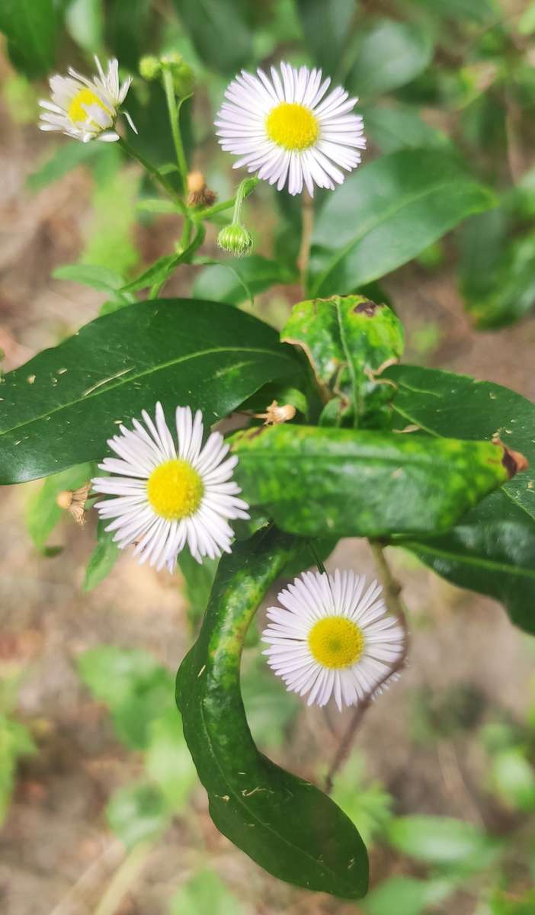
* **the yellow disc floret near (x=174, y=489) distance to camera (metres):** 0.107
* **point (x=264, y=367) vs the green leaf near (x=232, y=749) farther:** point (x=264, y=367)
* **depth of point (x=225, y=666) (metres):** 0.103
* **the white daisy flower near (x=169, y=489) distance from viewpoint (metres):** 0.107
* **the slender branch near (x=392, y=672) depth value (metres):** 0.104
